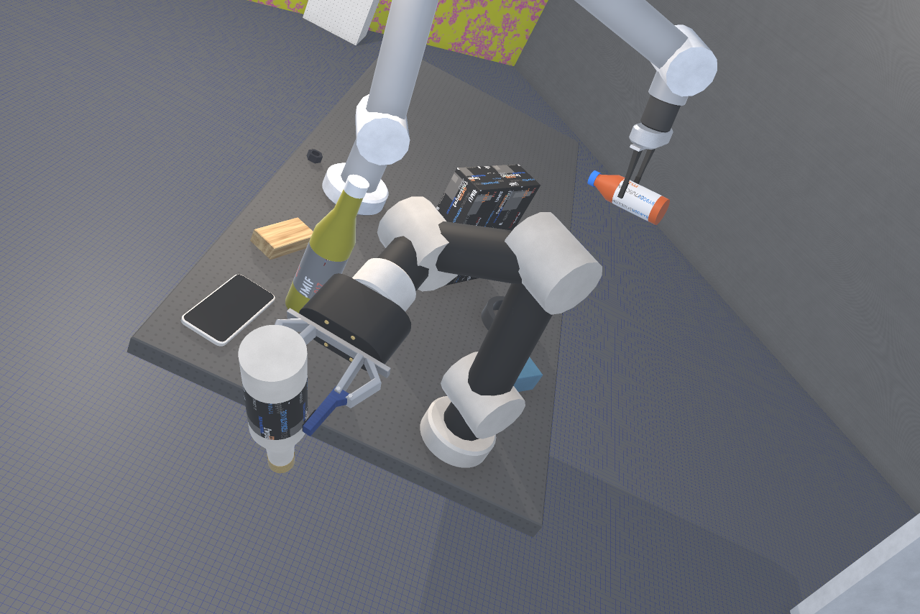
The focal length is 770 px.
* **distance from the block @ (282, 238) to the bottle @ (275, 390):** 0.57 m
* **depth at the bottle @ (275, 390):** 0.69 m
* **the block @ (282, 238) depth:** 1.21 m
* **distance from camera to point (249, 161):** 2.77 m
